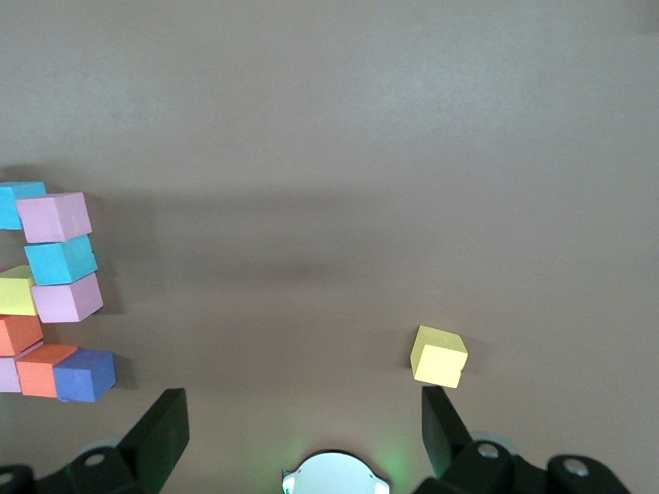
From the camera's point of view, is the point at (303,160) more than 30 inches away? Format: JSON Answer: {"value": false}
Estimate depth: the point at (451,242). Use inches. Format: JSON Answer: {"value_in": 22.4}
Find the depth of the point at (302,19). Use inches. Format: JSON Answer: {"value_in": 19.9}
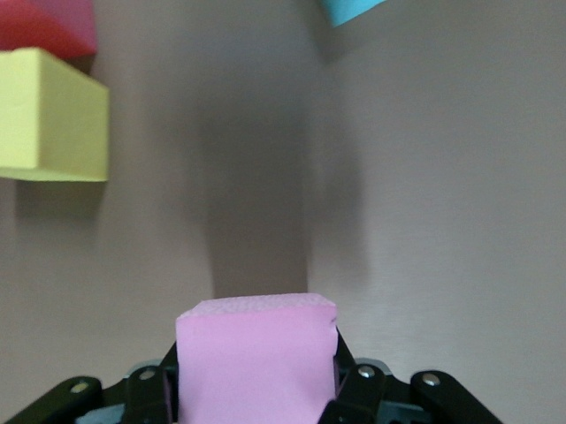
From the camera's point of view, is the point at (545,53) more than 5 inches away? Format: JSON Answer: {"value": true}
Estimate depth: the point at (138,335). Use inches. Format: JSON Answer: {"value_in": 9.1}
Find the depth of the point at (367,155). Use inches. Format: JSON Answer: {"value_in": 8.4}
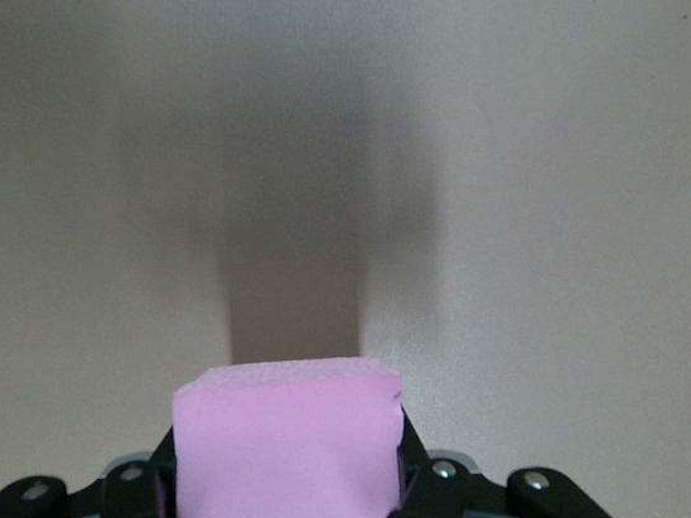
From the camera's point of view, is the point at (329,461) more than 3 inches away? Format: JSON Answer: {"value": true}
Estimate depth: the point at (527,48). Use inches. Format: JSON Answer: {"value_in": 8.7}
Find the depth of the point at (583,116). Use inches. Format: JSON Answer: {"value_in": 8.8}
